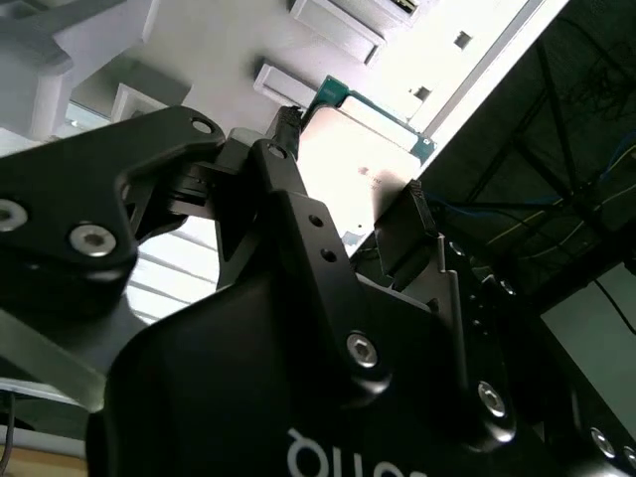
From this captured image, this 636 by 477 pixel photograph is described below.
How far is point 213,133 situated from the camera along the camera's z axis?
108 millimetres

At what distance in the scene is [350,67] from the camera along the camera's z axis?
0.249 m

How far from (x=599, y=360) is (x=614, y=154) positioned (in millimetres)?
646

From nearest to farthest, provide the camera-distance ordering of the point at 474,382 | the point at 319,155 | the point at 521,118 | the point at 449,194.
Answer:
the point at 474,382, the point at 319,155, the point at 521,118, the point at 449,194

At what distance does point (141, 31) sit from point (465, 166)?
1.160 metres

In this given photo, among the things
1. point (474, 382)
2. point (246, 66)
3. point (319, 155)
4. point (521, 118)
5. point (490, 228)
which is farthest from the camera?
point (490, 228)

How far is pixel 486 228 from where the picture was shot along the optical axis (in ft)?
4.553

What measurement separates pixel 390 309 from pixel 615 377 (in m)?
1.430

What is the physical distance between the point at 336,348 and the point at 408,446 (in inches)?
0.84

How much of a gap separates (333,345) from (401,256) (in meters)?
0.081

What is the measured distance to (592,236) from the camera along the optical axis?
145.3 centimetres

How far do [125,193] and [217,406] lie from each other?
4.8cm

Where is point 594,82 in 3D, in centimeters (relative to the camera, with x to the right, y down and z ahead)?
(78.4, -43.4, 109.4)

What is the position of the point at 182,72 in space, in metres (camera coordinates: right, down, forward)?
(-0.084, -0.104, 0.248)

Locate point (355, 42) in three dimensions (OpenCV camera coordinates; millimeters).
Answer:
(23, -115, 231)

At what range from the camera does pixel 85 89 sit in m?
0.254

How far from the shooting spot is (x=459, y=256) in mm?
123

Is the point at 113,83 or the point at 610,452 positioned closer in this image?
the point at 610,452

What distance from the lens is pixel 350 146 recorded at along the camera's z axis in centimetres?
13.8

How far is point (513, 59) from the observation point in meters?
0.257

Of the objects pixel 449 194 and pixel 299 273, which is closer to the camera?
pixel 299 273

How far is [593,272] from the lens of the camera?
3.578ft

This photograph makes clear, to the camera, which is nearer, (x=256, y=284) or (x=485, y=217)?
(x=256, y=284)
